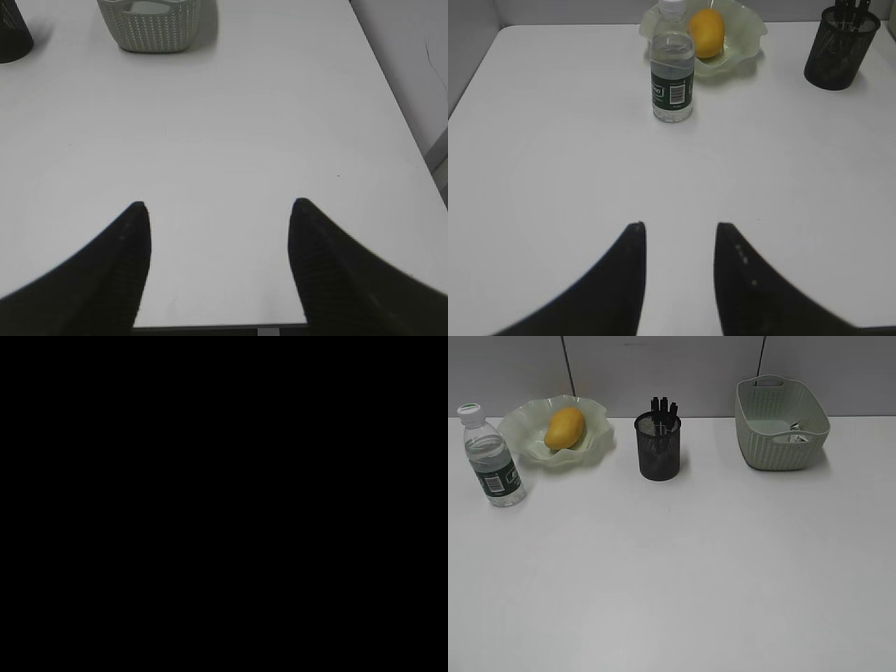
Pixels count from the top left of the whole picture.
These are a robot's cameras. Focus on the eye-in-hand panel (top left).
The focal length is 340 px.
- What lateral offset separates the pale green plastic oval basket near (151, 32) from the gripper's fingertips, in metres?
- Left by 0.095 m
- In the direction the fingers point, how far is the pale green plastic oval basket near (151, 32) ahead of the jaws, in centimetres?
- 43.3 cm
